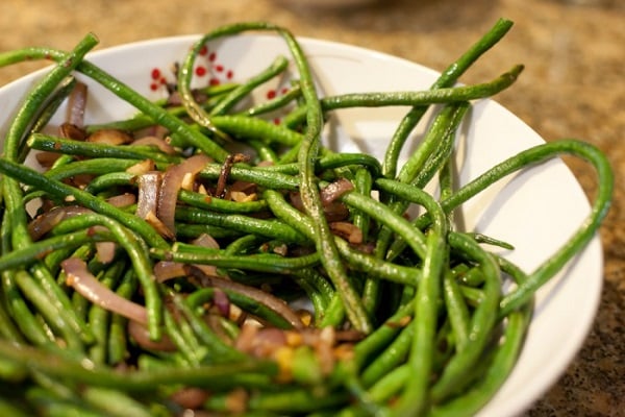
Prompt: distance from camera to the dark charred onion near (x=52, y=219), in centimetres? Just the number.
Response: 40.2

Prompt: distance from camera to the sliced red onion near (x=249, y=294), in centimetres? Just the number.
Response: 38.3

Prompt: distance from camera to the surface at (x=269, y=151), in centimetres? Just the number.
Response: 46.8

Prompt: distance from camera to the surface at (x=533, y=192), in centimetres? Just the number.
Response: 40.2

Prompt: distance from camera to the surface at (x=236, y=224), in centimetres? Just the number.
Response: 40.7

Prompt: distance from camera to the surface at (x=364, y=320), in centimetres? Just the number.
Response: 36.8

